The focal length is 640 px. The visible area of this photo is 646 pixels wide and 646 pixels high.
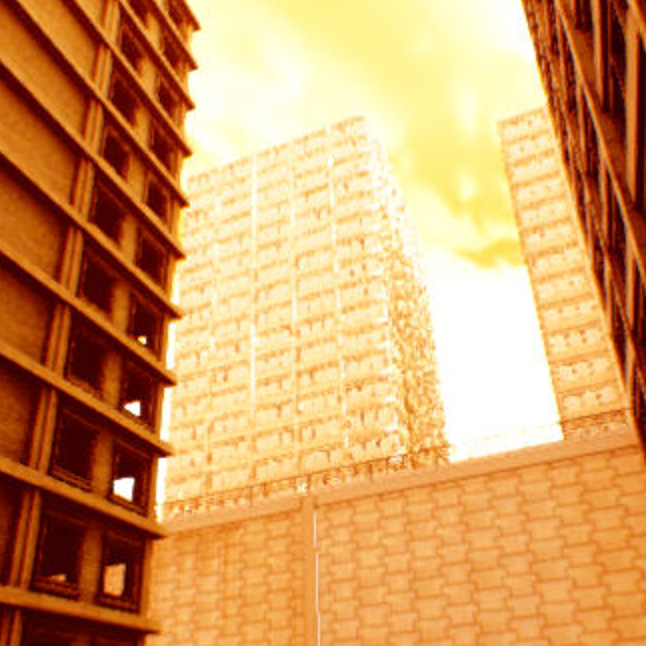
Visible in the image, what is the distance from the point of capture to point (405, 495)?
144 ft

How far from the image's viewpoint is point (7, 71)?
21.5m

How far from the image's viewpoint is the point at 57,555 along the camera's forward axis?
71.7 feet

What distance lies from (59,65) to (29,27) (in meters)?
1.36

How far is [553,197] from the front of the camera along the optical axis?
64.4m

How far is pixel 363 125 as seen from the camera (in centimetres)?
8187

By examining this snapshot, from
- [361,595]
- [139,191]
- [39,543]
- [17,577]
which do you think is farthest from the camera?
[361,595]

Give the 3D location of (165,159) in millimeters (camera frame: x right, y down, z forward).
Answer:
(-6909, -6953, 31207)

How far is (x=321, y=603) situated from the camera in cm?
4204

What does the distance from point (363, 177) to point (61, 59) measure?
54881mm

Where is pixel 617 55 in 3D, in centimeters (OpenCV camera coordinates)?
(601, -527, 1376)

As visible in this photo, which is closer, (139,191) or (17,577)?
(17,577)

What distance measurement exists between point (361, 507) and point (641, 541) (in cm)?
1885

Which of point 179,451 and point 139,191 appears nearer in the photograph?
point 139,191

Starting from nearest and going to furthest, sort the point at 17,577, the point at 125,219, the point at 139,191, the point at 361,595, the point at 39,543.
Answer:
the point at 17,577, the point at 39,543, the point at 125,219, the point at 139,191, the point at 361,595

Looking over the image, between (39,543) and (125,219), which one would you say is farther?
(125,219)

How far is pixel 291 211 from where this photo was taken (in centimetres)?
7849

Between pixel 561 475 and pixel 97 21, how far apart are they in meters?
34.5

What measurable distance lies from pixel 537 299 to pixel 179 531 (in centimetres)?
3754

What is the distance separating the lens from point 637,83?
37.2ft

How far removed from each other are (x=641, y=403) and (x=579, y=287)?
4115 cm

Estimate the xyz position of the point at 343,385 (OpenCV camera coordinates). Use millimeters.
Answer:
(2107, 6380, 62325)

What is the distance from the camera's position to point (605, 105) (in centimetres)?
1525
